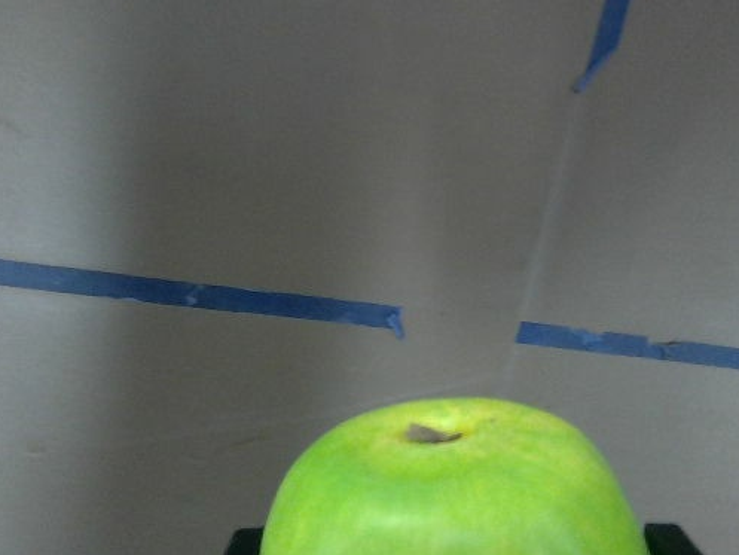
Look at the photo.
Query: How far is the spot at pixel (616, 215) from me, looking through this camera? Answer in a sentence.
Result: It's roughly 27.9 cm from the lens.
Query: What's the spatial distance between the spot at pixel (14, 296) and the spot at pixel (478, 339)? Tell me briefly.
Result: Around 18.2 cm, point to point.
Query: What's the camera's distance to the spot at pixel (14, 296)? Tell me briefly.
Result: Approximately 26.5 cm.
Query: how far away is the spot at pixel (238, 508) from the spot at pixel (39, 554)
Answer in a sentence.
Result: I get 8.6 cm.
